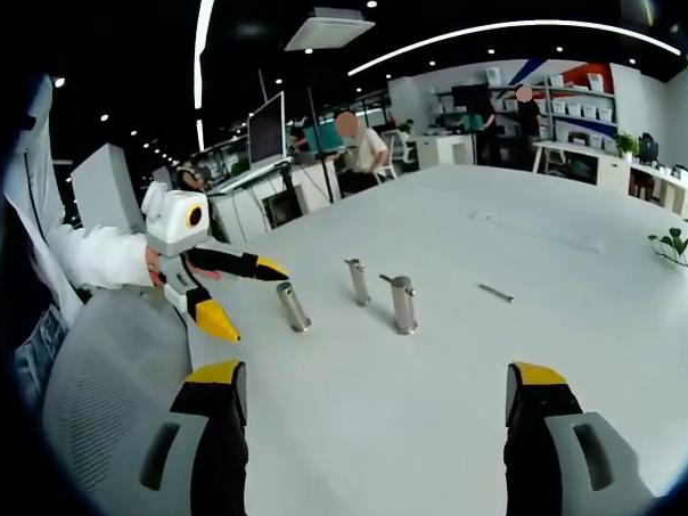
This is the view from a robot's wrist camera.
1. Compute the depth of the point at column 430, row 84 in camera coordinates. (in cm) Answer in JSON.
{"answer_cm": 438.9}
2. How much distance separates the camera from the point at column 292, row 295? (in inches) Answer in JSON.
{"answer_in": 10.5}
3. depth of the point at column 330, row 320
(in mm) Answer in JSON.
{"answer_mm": 296}
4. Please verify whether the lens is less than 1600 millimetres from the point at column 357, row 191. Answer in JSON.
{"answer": false}
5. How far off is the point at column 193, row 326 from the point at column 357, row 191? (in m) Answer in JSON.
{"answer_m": 2.296}
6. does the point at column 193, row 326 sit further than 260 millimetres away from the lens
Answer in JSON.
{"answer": true}
